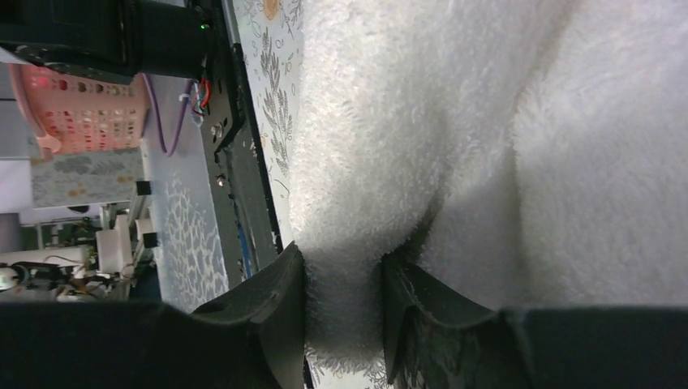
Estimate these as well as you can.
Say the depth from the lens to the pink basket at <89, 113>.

0.599 meters

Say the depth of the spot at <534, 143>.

0.102 meters

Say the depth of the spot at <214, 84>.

0.327 meters

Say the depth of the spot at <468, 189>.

0.110 meters

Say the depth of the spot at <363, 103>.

0.098 meters

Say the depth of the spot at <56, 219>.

2.592 meters

